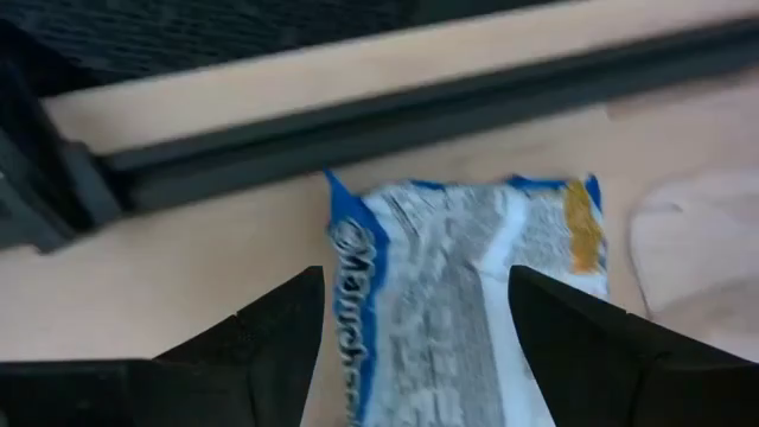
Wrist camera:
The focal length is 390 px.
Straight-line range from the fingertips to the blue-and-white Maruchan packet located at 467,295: 3cm.
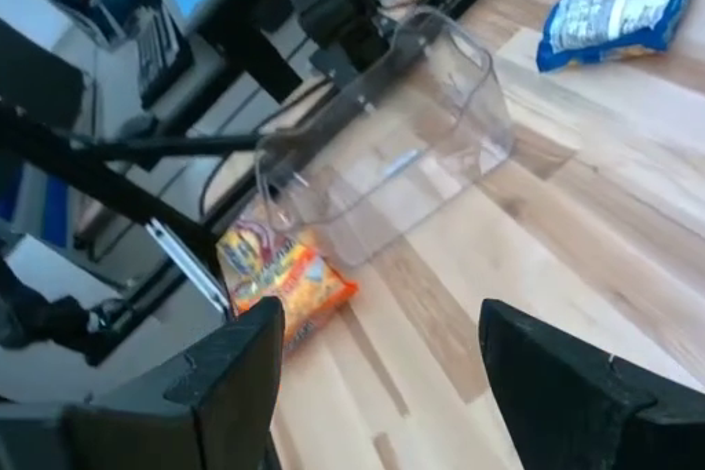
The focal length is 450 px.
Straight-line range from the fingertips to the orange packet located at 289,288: 39cm.
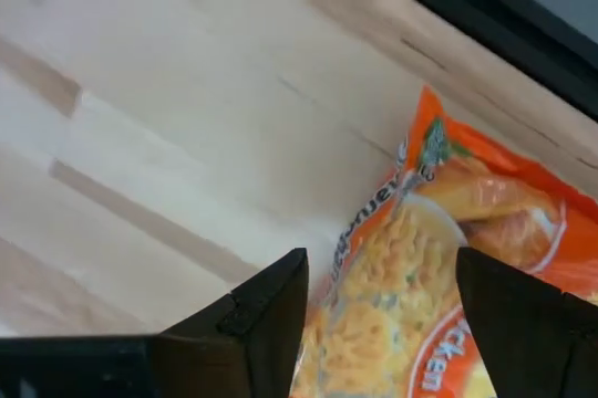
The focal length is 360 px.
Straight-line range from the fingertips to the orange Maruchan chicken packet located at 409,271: 2cm.
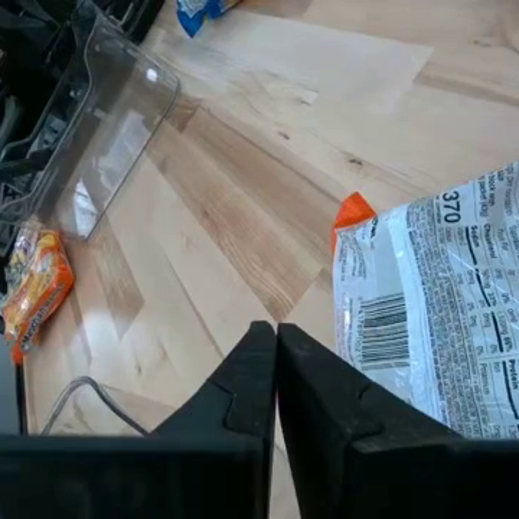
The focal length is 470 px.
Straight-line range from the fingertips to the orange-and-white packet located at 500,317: 9cm.
